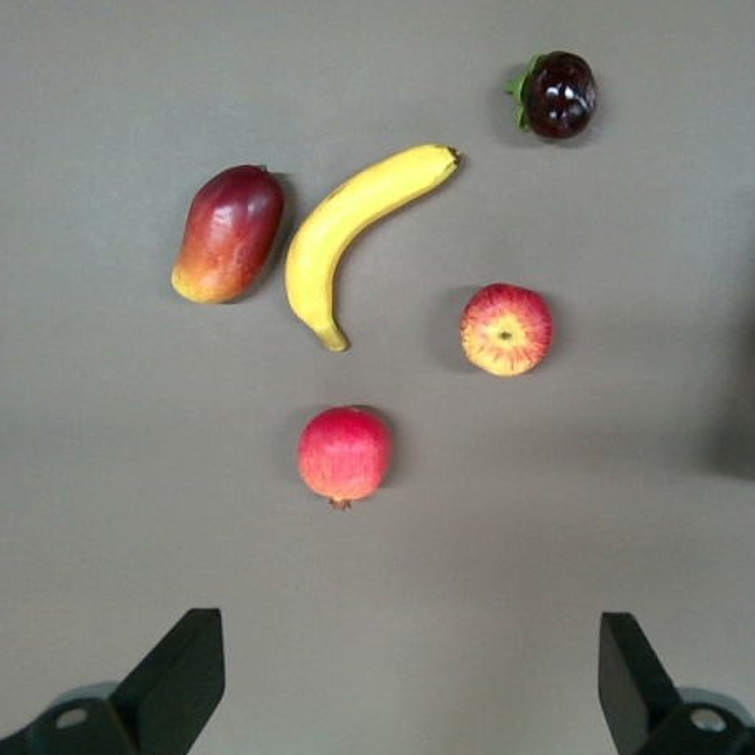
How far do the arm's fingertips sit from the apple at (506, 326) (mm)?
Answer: 355
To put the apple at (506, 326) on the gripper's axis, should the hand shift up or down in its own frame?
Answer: up
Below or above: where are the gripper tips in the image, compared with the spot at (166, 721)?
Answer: above
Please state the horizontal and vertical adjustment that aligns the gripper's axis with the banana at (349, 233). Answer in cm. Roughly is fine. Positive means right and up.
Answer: (-7, 17)
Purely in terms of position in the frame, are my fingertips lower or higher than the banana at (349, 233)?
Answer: lower
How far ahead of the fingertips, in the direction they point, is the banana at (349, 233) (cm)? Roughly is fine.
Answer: 36
